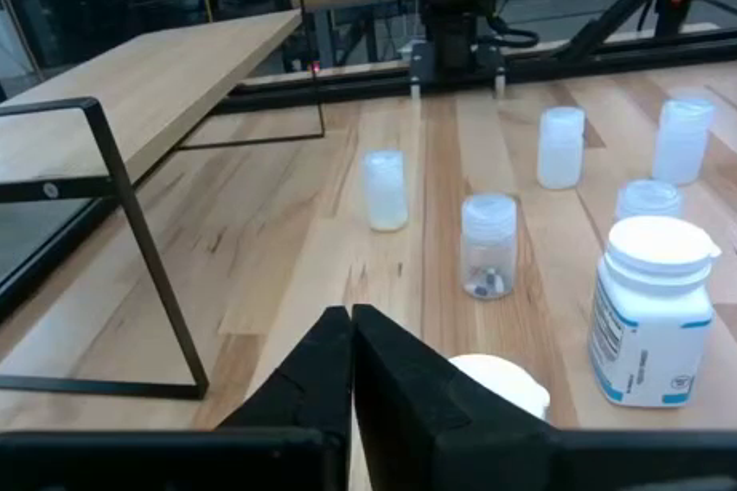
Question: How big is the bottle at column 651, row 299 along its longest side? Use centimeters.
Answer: 9.2

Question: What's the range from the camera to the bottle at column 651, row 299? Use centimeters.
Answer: 22.4

